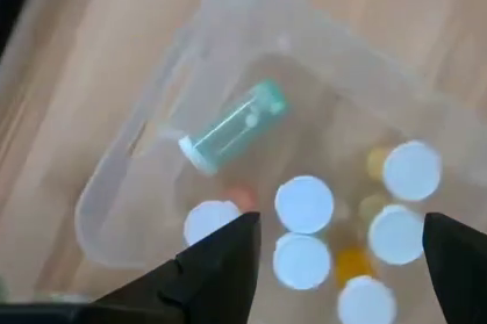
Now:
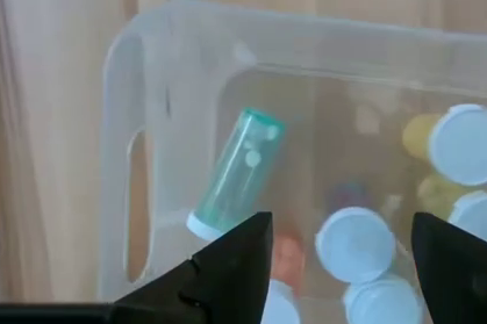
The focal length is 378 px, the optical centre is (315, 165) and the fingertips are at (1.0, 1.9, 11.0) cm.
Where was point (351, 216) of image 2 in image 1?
[311, 181]
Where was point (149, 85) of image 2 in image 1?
[202, 30]
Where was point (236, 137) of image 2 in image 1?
[247, 98]
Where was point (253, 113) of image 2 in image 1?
[270, 86]
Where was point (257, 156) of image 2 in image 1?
[255, 120]
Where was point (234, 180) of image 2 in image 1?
[231, 128]
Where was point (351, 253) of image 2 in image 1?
[298, 208]
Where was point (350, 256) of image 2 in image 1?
[297, 210]
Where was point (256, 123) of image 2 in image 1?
[268, 95]
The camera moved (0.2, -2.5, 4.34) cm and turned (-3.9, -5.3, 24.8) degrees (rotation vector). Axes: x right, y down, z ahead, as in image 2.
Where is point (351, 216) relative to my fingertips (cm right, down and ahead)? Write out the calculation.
Match in image 1: (311, 181)
Lens distortion: small
Corrected for the turn = (311, 181) rotated by (3.9, 5.3, -24.8) degrees = (347, 149)
Shift in y = 149 − 216 = -67 px
Pixels from centre = 149 − 165 = -16 px
Depth = (focal length × move down − pixels from centre × move ahead) ÷ shift = (378 × (-2.5) − (-16) × 4.34) ÷ (-67) = (-945 − (-69.44)) ÷ (-67) = -875.56 ÷ (-67) = 13.1 cm
Right of the camera = (x − centre x) × depth ÷ focal length = (351 − 315) × 13.1 ÷ 378 = 1.2 cm
Down from the camera = (y − centre y) × depth ÷ focal length = (216 − 165) × 13.1 ÷ 378 = 1.8 cm
From the fingertips = (right, down, depth) − fingertips = (1.2, 1.8, 13.1) − (1.0, 1.9, 11.0) = (0.2, -0.1, 2.1) cm
Between the fingers? no
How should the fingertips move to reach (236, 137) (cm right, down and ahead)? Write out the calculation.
Match in image 1: (247, 98)
Lens distortion: small
Corrected for the turn = (247, 98) rotated by (3.9, 5.3, -24.8) degrees = (254, 101)
Shift in y = 101 − 137 = -36 px
Pixels from centre = 101 − 165 = -64 px
Depth = (focal length × move down − pixels from centre × move ahead) ÷ shift = (378 × (-2.5) − (-64) × 4.34) ÷ (-36) = (-945 − (-277.76)) ÷ (-36) = -667.24 ÷ (-36) = 18.5 cm
Right of the camera = (x − centre x) × depth ÷ focal length = (236 − 315) × 18.5 ÷ 378 = -3.9 cm
Down from the camera = (y − centre y) × depth ÷ focal length = (137 − 165) × 18.5 ÷ 378 = -1.4 cm
From the fingertips = (right, down, depth) − fingertips = (-3.9, -1.4, 18.5) − (1.0, 1.9, 11.0) = (-4.9, -3.3, 7.5) cm
Between the fingers? no
